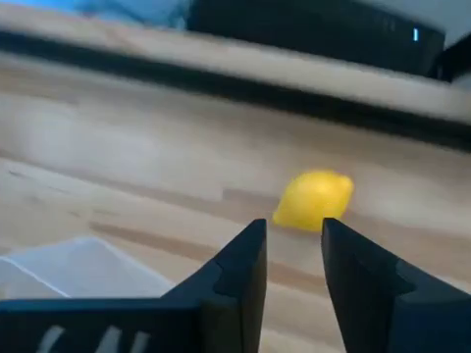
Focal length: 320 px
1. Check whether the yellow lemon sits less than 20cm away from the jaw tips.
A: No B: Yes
B
